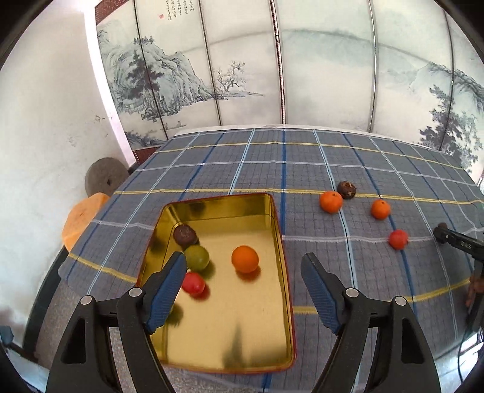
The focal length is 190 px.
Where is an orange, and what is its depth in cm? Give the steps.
Position in the image: (245, 258)
Edges: (245, 245), (245, 273)
Apparent size = 273 - 245 = 28 px
Real size ~ 3.6 cm
Depth = focal length * real size / apparent size = 190 * 3.6 / 28 = 24.4 cm
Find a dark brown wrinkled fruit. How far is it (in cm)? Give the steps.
Position in the image: (184, 234)
Edges: (174, 241), (195, 231)
Apparent size = sqrt((195 - 174)**2 + (241 - 231)**2) = 23 px
Real size ~ 3.5 cm
Depth = focal length * real size / apparent size = 190 * 3.5 / 23 = 28.9 cm
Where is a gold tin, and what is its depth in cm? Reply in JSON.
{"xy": [272, 332], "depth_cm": 17.4}
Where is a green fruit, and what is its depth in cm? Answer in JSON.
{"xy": [197, 258], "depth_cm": 23.0}
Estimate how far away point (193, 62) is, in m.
0.92
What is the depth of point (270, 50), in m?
0.67
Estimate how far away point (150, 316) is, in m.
0.06
